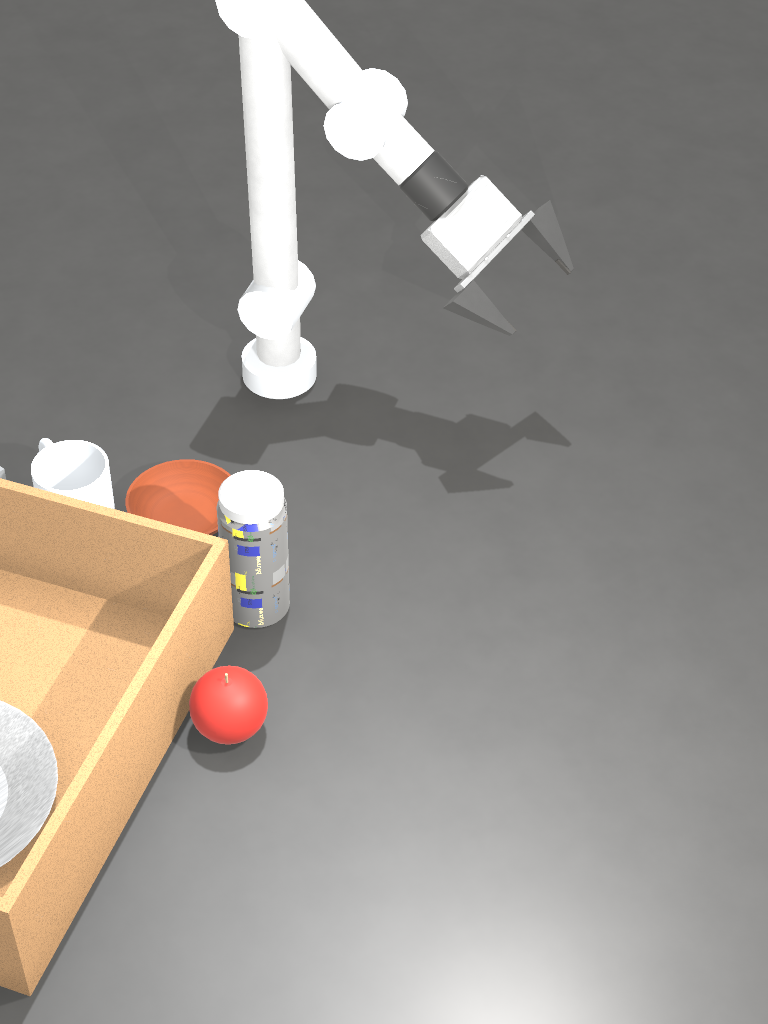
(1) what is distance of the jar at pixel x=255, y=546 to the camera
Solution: 1.43 meters
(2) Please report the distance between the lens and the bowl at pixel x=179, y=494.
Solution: 1.63 meters
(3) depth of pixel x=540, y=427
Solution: 1.72 meters
